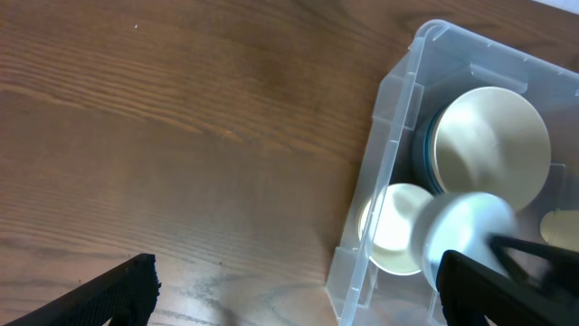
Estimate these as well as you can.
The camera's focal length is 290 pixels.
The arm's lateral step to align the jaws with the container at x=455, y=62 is 8.6 inches right.
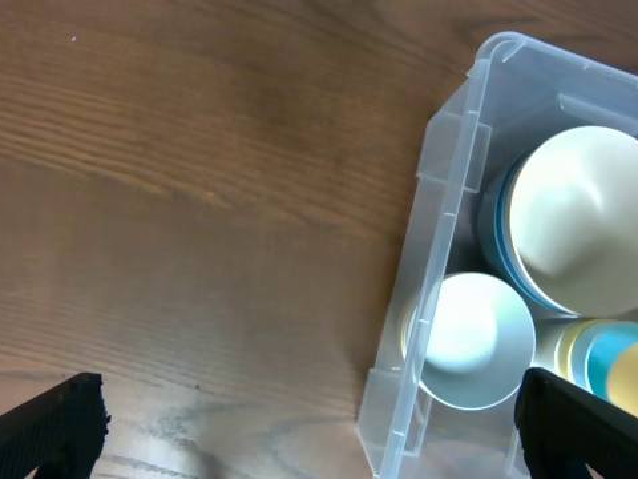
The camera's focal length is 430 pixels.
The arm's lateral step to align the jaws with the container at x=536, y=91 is 8.4 inches right.
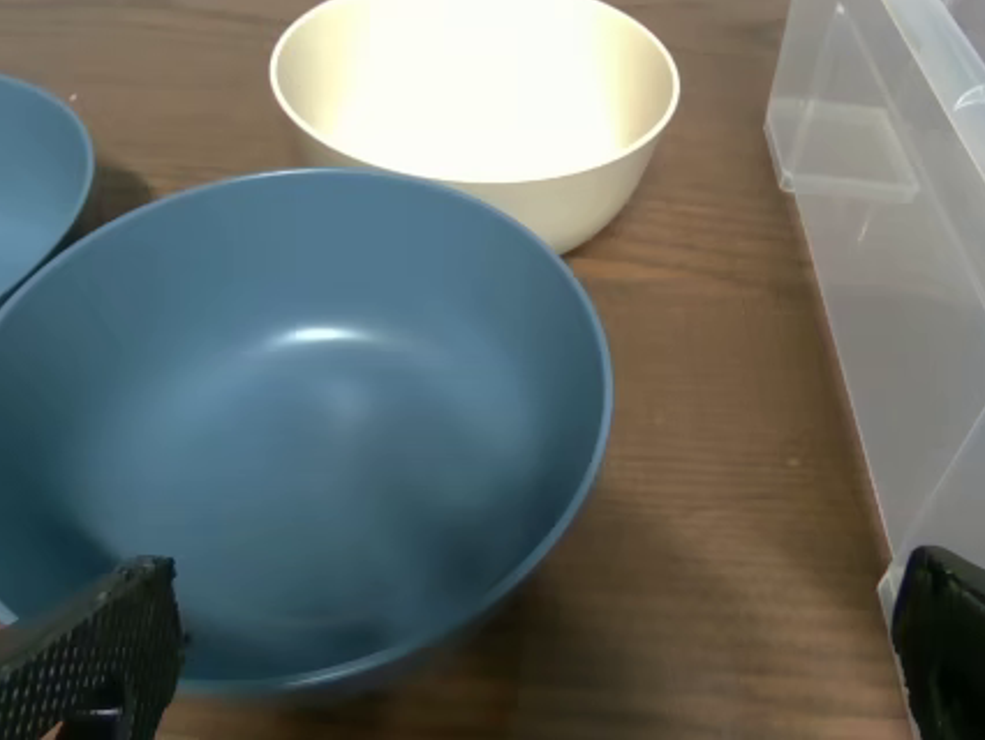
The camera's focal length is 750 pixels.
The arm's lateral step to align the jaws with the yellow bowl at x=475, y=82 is 0.9 inches left.
